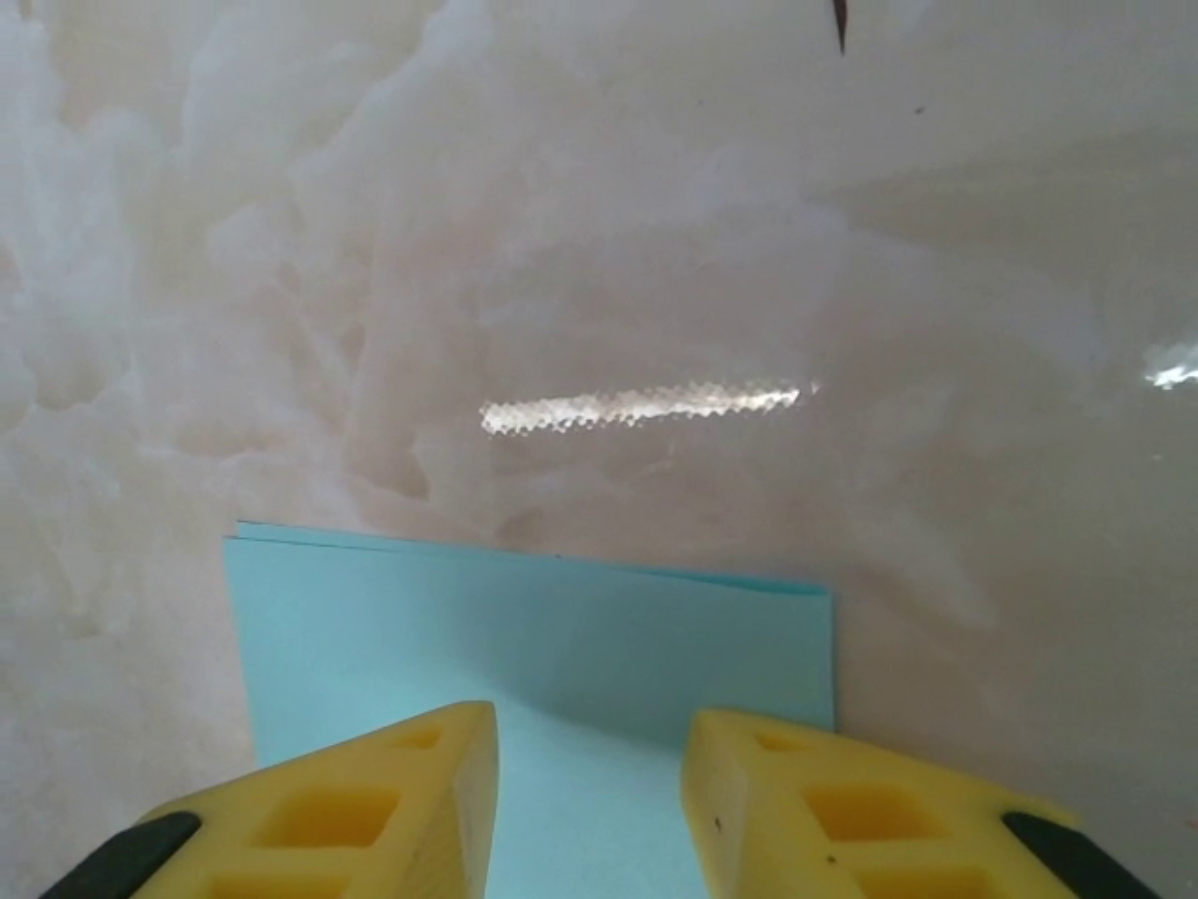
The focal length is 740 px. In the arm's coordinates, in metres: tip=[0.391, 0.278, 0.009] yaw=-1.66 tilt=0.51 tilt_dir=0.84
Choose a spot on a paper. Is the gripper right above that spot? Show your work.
Paper: at (367, 632)
Spot straight below the gripper: (613, 724)
Error right in the picture ≈ -0.040 m
Error up in the picture ≈ 0.006 m
Picture right, in the arm's axes = (cos(yaw), sin(yaw)) = (cos(-1.66), sin(-1.66)) = (-0.089, -0.996)
Picture up, in the arm's axes = (-sin(yaw), cos(yaw)) = (0.996, -0.089)
Move = error right · picture right + error up · picture up = -0.040 · (-0.089, -0.996) + 0.006 · (0.996, -0.089) = (0.010, 0.039) m
Goal = tip + move = (0.391, 0.278) + (0.010, 0.039) = (0.401, 0.317) m
Length of the move = √(0.010² + 0.039²) = 0.040 m
Lined up (within 0.02 m)? 0.040 ≥ 0.02, so no
